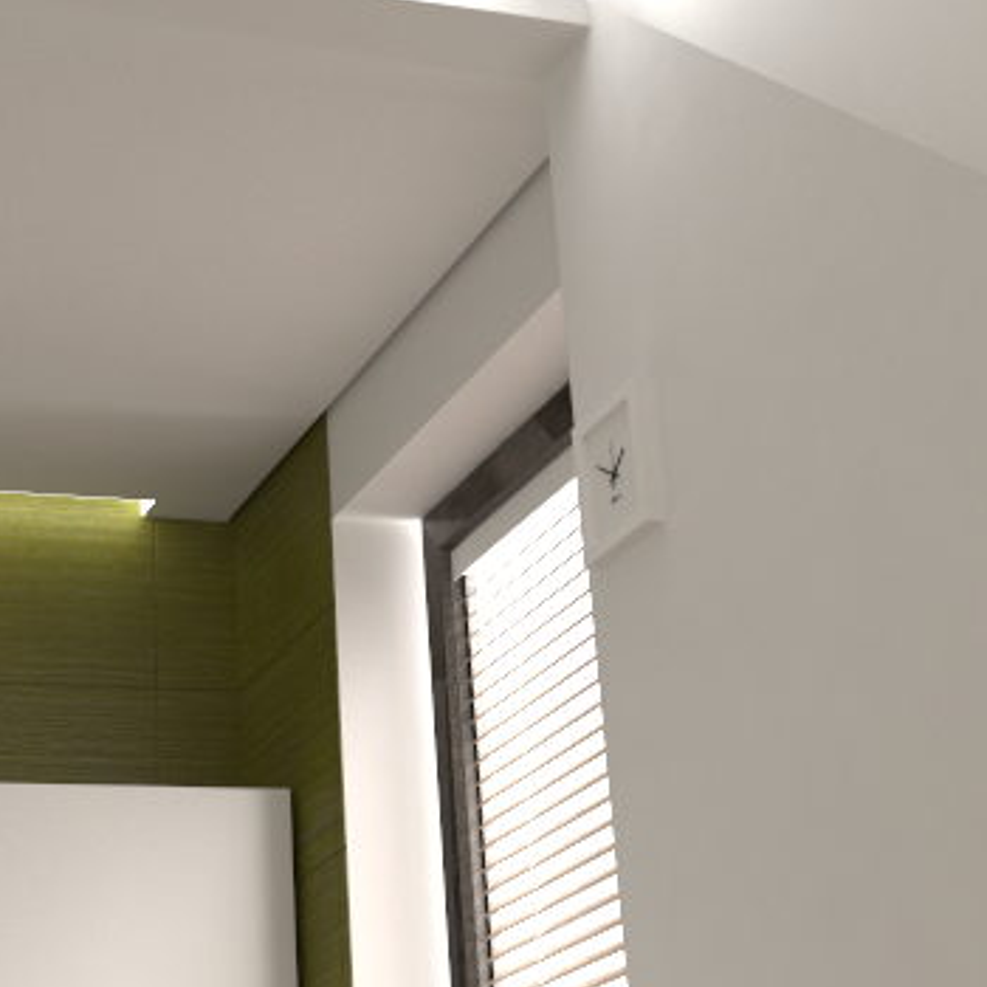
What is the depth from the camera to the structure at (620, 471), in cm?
302.1
